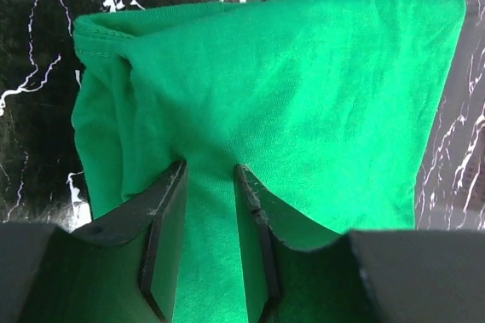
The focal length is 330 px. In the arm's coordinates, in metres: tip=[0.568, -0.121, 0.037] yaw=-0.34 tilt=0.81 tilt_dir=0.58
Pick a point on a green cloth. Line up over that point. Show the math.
Green cloth: at (313, 90)
Where the gripper would land: (209, 170)
Error right in the picture ≈ 0.054 m
Error up in the picture ≈ 0.034 m
Picture right, in the arm's axes = (cos(yaw), sin(yaw)) = (cos(-0.34), sin(-0.34)) = (0.943, -0.333)
Picture up, in the arm's axes = (-sin(yaw), cos(yaw)) = (0.333, 0.943)
Move = error right × picture right + error up × picture up = 0.054 × (0.943, -0.333) + 0.034 × (0.333, 0.943) = (0.062, 0.014) m
Goal = tip + move = (0.568, -0.121) + (0.062, 0.014) = (0.630, -0.107) m
Distance to move = √(0.062² + 0.014²) = 0.064 m
Already lined up (within 0.02 m)? 0.064 ≥ 0.02, so no
